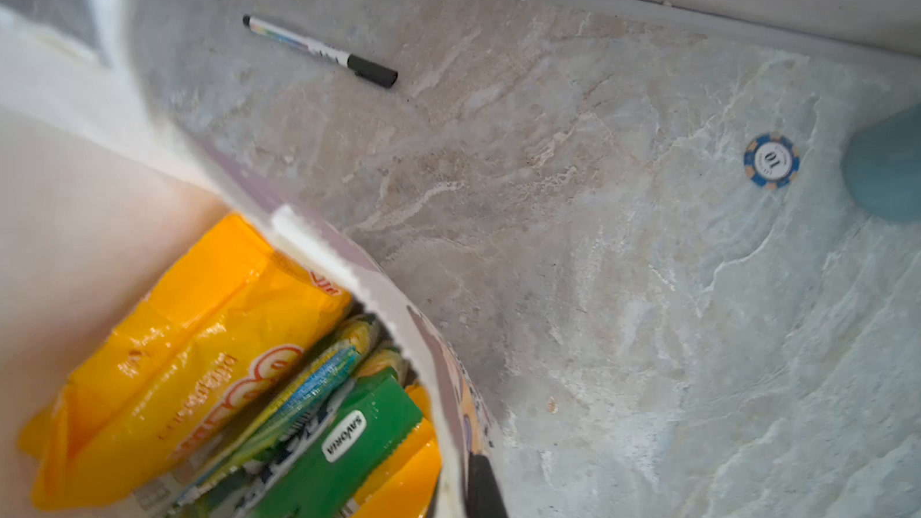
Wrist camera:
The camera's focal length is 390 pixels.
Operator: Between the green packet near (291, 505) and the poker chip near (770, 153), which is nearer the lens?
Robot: green packet
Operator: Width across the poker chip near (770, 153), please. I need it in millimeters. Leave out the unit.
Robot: 42
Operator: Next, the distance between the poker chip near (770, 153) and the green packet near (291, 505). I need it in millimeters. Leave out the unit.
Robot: 394
